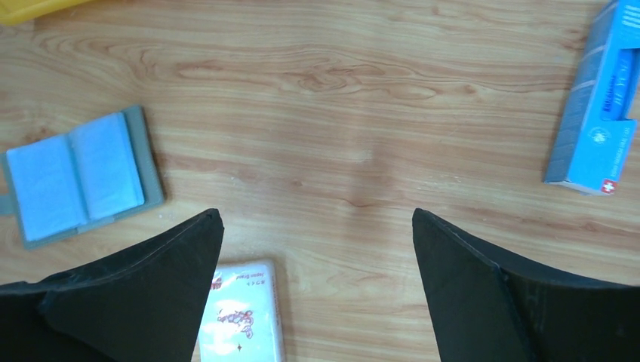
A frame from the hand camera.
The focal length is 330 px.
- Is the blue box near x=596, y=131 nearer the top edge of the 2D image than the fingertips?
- Yes.
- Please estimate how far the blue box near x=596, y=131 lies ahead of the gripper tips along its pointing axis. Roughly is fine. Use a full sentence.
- Measured along the approach axis, the fingertips are short of the blue box near x=596, y=131 by 11 cm.
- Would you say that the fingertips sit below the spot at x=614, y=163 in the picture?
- Yes.
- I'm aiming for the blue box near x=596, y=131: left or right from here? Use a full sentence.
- To center on the blue box near x=596, y=131, the arm must translate right.
